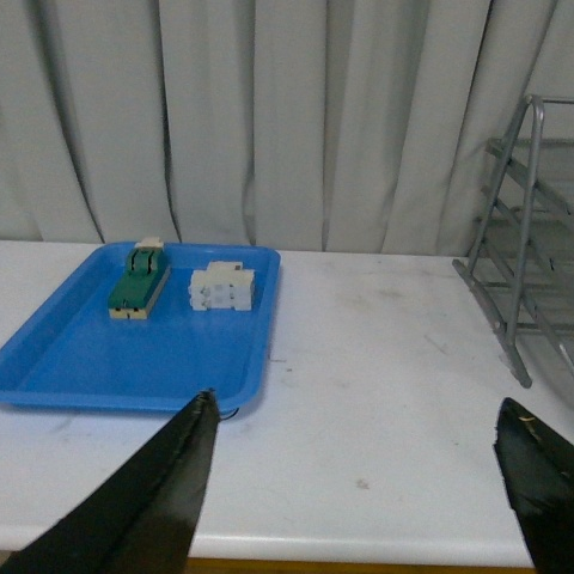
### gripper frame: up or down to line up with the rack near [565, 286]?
Down

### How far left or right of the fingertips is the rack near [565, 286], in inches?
Right: 9.2 inches

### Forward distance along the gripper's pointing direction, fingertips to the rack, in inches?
Approx. 12.3 inches

